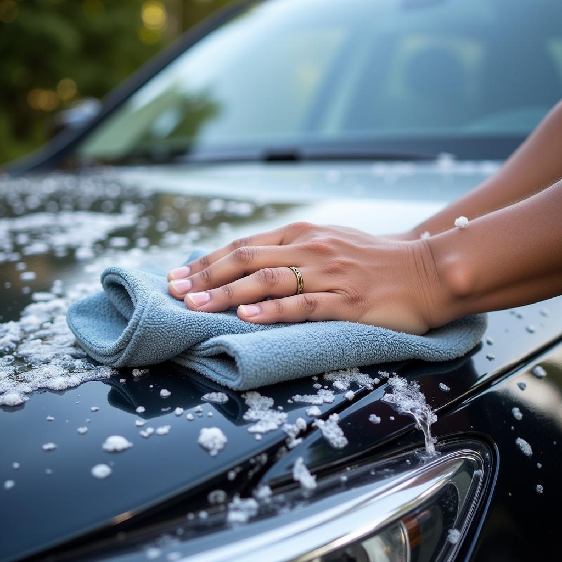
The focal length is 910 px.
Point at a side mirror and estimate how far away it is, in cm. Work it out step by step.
Location: (74, 116)
Opposite edges: (48, 131), (100, 101)
Span in the image = √((100 − 48)² + (131 − 101)²) = 60 px
Real span ≈ 18.0 cm
Distance from the camera = focal length × real span ÷ span in the image = 910 × 18.0 ÷ 60 = 273.0 cm
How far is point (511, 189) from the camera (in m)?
1.48
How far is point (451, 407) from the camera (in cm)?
109.4
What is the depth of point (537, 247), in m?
1.19
